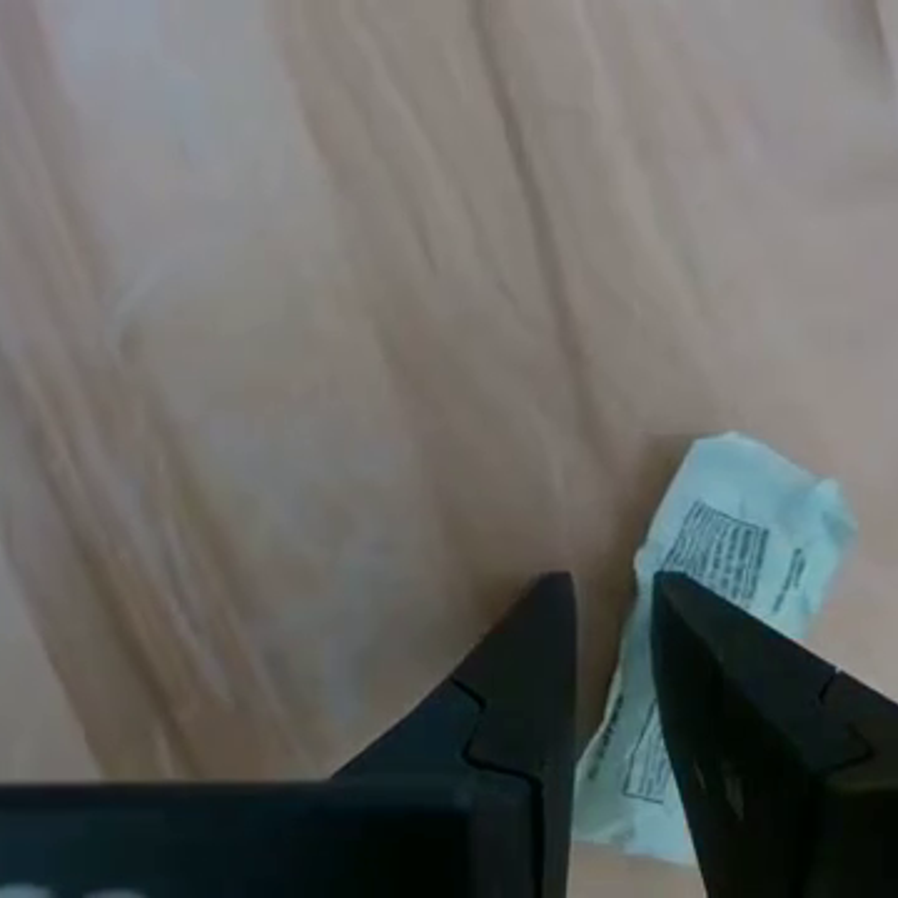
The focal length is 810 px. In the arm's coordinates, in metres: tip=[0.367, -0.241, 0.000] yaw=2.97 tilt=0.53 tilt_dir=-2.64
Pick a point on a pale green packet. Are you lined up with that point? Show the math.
Pale green packet: at (754, 527)
Where the gripper would land: (605, 598)
Gap right in the picture ≈ 0.019 m
Gap up in the picture ≈ 0.010 m
Picture right, in the arm's axes = (cos(yaw), sin(yaw)) = (cos(2.97), sin(2.97)) = (-0.985, 0.171)
Picture up, in the arm's axes = (-sin(yaw), cos(yaw)) = (-0.171, -0.985)
Move = gap right × picture right + gap up × picture up = 0.019 × (-0.985, 0.171) + 0.010 × (-0.171, -0.985) = (-0.020, -0.007) m
New position = tip + move = (0.367, -0.241) + (-0.020, -0.007) = (0.347, -0.248) m
Distance to move = √((-0.020)² + (-0.007)²) = 0.021 m
Lined up (within 0.02 m)? 0.021 ≥ 0.02, so no
